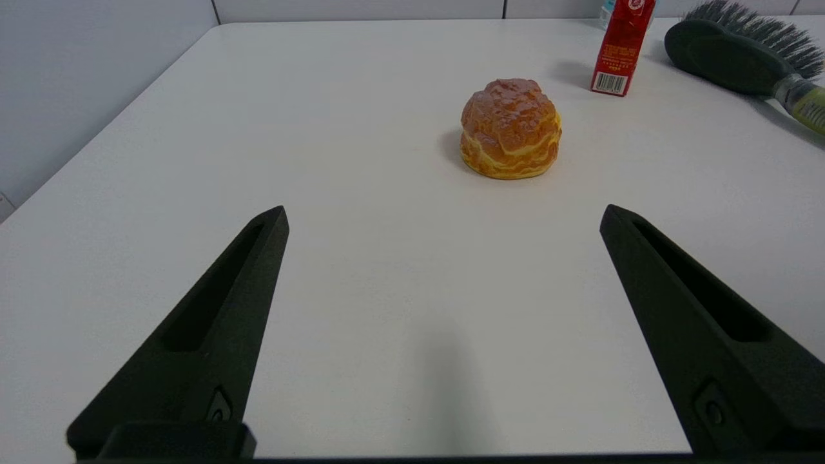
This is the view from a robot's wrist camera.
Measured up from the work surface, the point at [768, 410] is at 4in.
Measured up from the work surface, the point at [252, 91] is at 0in.
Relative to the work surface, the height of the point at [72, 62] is 2in.
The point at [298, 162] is 0in above the work surface.
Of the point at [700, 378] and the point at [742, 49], the point at [742, 49] is lower.
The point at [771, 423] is 4in above the work surface.
